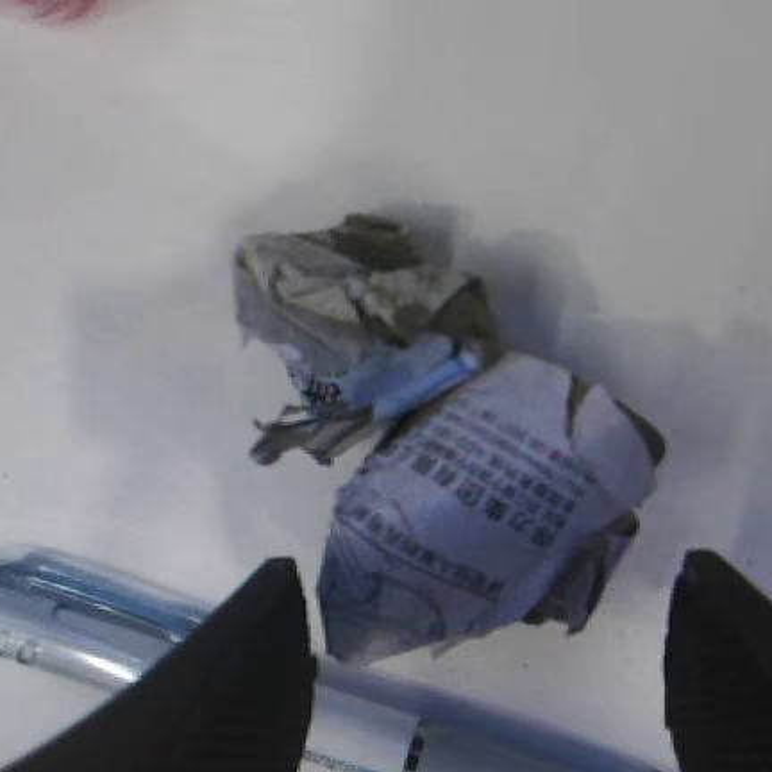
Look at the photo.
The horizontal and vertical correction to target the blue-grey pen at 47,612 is 7.2 cm to the left and 2.0 cm down.
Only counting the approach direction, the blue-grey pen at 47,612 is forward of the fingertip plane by 2.1 cm.
